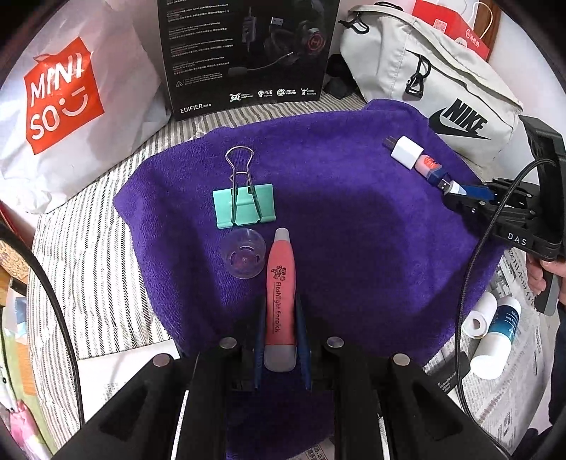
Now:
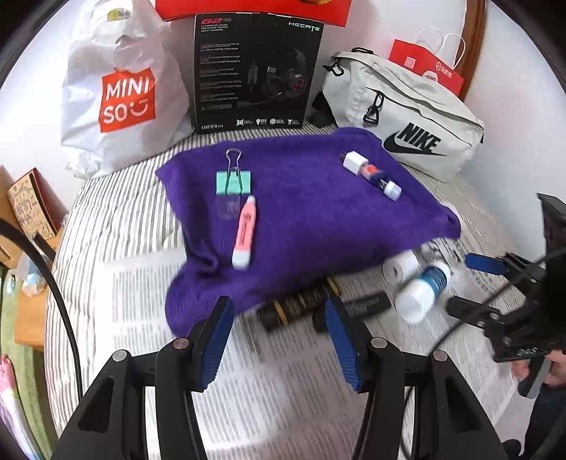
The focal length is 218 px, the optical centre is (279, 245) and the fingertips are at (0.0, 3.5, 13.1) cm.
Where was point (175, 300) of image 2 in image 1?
out of view
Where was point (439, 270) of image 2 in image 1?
[512, 310]
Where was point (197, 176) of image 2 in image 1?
[180, 199]
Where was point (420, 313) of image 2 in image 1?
[498, 370]
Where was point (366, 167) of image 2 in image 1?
[422, 159]
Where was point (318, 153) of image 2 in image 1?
[355, 138]
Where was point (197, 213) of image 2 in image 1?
[189, 271]
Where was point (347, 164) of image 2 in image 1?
[398, 155]
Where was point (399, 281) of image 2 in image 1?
[480, 333]
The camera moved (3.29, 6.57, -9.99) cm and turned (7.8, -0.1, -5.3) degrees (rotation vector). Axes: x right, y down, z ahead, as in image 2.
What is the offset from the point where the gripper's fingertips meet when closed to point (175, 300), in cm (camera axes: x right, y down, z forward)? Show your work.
In image 1: out of view, so can't triangulate
Depth by eye ≈ 14.4 cm
Right of the camera ≈ -7.7 cm
Down from the camera ≈ 4.0 cm
From the fingertips = (right, down, depth) - fingertips = (-7.7, 4.0, 14.4) - (0.0, 3.5, 13.1) = (-7.7, 0.5, 1.3) cm
Between the fingers? no
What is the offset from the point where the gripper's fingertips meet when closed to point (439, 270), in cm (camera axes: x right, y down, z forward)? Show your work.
In image 1: (512, 310)
Lens distortion: too large to triangulate
Depth by eye ≈ 18.8 cm
Right of the camera ≈ 17.2 cm
Down from the camera ≈ 2.7 cm
From the fingertips = (right, down, depth) - fingertips = (17.2, 2.7, 18.8) - (0.0, 3.5, 13.1) = (17.2, -0.8, 5.7) cm
Between the fingers? no
